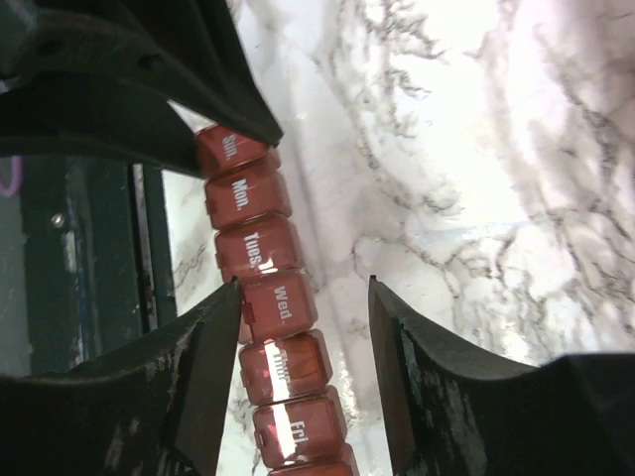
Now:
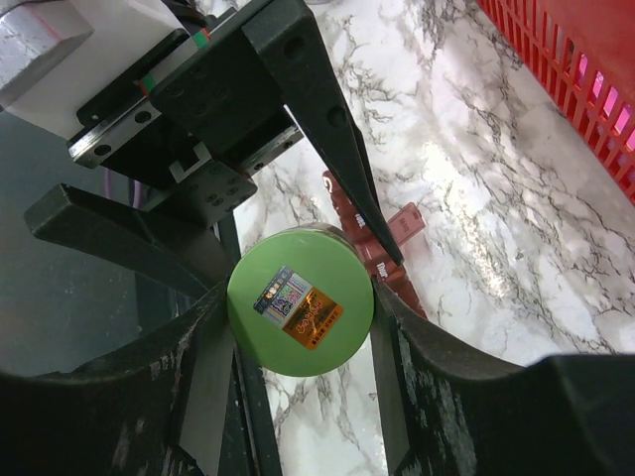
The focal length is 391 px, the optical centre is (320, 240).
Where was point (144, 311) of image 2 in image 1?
[36, 325]
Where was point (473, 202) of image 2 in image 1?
[544, 276]
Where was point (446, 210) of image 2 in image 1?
[498, 279]
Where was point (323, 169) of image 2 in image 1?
[308, 161]
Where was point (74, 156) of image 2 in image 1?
out of view
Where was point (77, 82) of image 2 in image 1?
out of view
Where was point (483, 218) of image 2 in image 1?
[556, 306]
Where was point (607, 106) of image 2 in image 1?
out of view
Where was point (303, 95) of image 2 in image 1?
moved
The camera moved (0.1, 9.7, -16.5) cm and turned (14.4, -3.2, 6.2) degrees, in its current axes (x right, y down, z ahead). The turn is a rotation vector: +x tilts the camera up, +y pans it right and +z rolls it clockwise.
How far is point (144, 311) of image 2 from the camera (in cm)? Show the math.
In image 1: (36, 325)
Lens distortion: small
With the camera's turn undone = (36, 325) rotated by (-14.4, 3.2, -6.2) degrees = (58, 463)
Parallax in y = 463 − 311 = 152 px
Pixels from centre = 463 − 240 = 223 px
Depth = (focal length × move down − pixels from centre × move ahead) / parallax = (391 × 9.7 − 223 × (-16.5)) / 152 = (3792.7 − (-3679.5)) / 152 = 7472.2 / 152 = 49.2 cm
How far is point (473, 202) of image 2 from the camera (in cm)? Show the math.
In image 1: (544, 276)
Lens distortion: small
With the camera's turn undone = (544, 276) rotated by (-14.4, 3.2, -6.2) degrees = (595, 354)
Parallax in y = 354 − 202 = 152 px
Pixels from centre = 354 − 240 = 114 px
Depth = (focal length × move down − pixels from centre × move ahead) / parallax = (391 × 9.7 − 114 × (-16.5)) / 152 = (3792.7 − (-1881)) / 152 = 5673.7 / 152 = 37.3 cm
